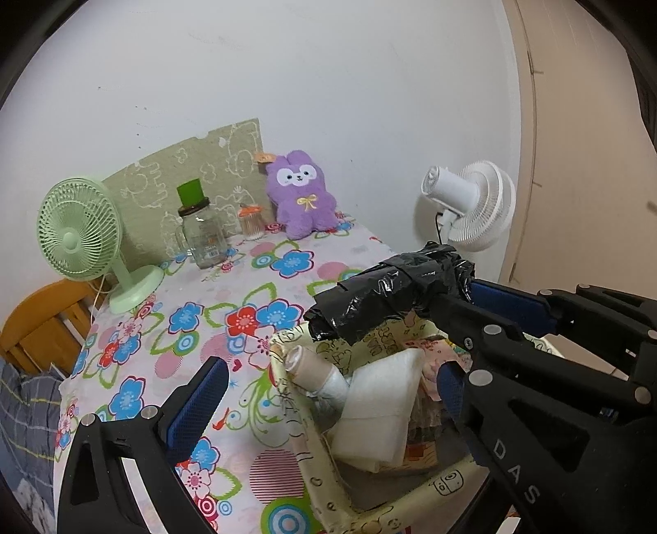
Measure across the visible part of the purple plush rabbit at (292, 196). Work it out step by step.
Actual span ≈ 11.7 cm
Endpoints: (274, 203), (324, 184)
Span in the image = sqrt((324 - 274)^2 + (203 - 184)^2) = 53 px
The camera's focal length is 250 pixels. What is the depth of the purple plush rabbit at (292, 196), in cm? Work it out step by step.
Depth = focal length * actual span / span in the image = 250 * 11.7 / 53 = 55.2 cm
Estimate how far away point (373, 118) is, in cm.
57.6
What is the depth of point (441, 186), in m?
0.574
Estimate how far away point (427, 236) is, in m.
0.875
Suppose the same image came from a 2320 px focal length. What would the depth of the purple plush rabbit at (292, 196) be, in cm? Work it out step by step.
Depth = focal length * actual span / span in the image = 2320 * 11.7 / 53 = 512.2 cm
